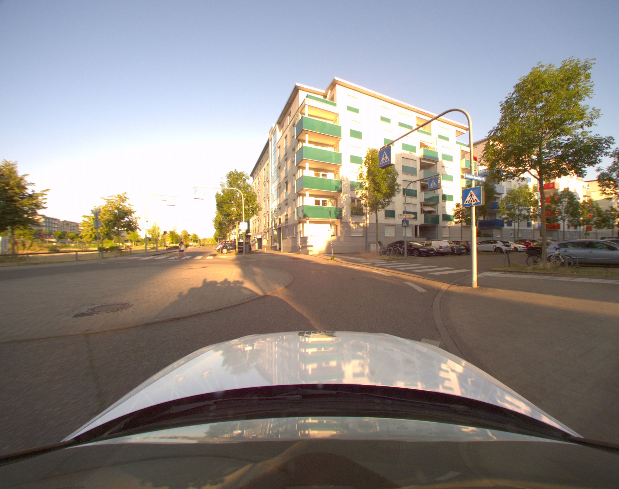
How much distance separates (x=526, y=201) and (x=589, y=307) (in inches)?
1432

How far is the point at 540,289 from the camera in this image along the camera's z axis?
6.83 metres

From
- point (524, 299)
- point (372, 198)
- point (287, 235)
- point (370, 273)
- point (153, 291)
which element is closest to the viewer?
point (524, 299)

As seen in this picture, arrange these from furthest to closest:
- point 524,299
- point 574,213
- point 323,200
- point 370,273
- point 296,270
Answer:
point 574,213, point 323,200, point 296,270, point 370,273, point 524,299

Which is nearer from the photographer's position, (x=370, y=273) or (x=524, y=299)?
(x=524, y=299)

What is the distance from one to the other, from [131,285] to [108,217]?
73.8 feet

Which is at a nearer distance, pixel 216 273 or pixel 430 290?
pixel 430 290

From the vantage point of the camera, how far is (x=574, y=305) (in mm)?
4979

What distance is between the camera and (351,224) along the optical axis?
25.2 meters

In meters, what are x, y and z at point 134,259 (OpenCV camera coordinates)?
(-15.83, 1.45, 20.43)

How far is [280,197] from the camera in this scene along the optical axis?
1231 inches

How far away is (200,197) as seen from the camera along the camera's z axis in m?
19.4

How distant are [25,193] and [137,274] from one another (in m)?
13.7

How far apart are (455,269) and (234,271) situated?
11.9 m

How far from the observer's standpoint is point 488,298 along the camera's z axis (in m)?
6.13

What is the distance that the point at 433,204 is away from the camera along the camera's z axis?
102ft

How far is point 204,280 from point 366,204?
664 inches

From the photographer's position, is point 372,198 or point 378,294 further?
point 372,198

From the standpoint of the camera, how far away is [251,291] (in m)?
7.07

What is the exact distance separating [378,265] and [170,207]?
853 inches

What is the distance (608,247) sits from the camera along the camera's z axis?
37.2 feet

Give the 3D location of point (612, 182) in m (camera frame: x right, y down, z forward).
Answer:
(22.46, -4.52, 17.40)

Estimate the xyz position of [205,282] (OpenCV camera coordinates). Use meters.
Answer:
(-3.98, 1.45, 8.56)
